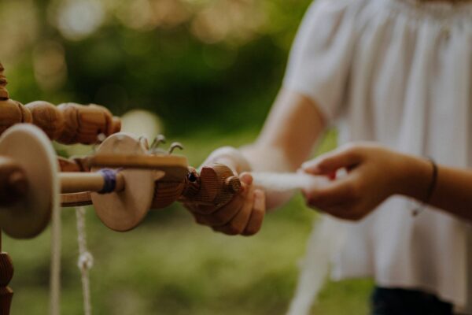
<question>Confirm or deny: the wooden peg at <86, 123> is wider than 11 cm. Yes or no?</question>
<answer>no</answer>
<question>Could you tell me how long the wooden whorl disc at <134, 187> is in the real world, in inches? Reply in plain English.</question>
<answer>Tip to tip, the wooden whorl disc at <134, 187> measures about 4.0 in.</answer>
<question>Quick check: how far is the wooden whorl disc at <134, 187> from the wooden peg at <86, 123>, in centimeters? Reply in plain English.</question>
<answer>The vector from the wooden whorl disc at <134, 187> to the wooden peg at <86, 123> has a length of 16.6 cm.</answer>
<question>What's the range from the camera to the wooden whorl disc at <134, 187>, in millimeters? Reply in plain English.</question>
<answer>In this image, the depth of the wooden whorl disc at <134, 187> is roughly 898 mm.</answer>
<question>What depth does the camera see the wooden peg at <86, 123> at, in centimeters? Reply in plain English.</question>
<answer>The wooden peg at <86, 123> lies at roughly 102.8 cm from the camera.</answer>
